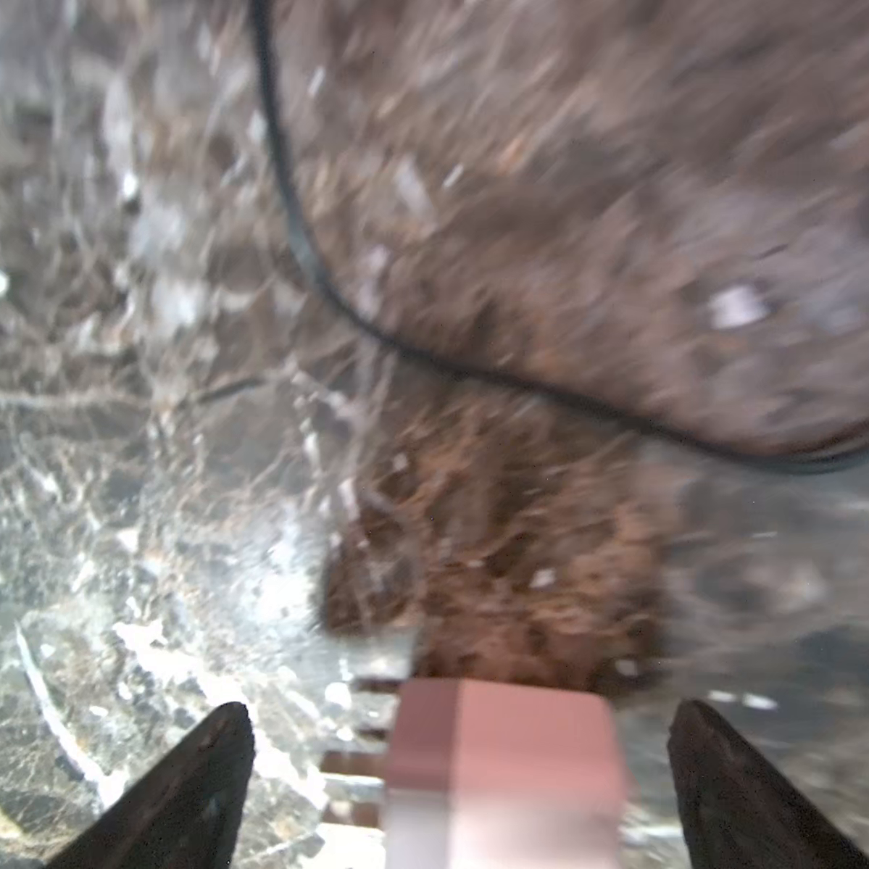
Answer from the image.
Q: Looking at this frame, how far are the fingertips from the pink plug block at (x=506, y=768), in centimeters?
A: My estimate: 1.1 centimeters.
